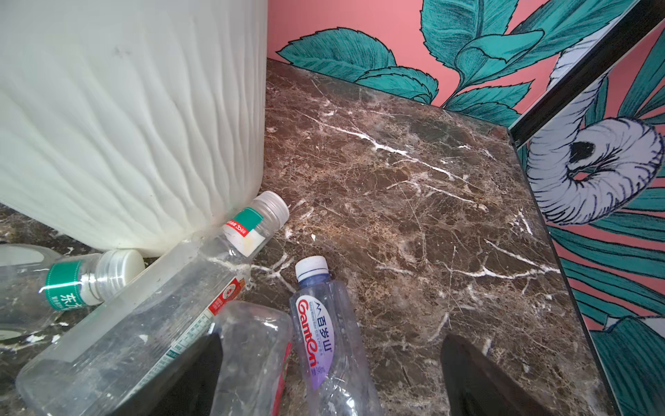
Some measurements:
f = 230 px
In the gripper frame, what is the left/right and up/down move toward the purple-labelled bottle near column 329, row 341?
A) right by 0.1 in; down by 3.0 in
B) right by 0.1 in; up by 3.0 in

A

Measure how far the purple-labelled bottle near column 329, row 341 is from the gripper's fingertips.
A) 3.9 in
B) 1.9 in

A

